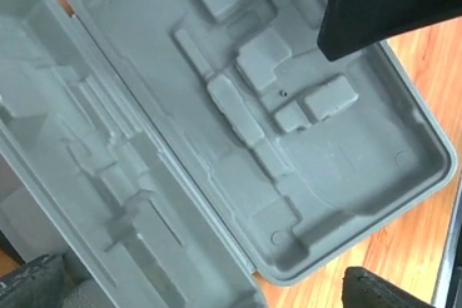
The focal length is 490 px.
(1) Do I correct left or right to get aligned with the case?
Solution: Left.
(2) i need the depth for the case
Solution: 0.262 m.
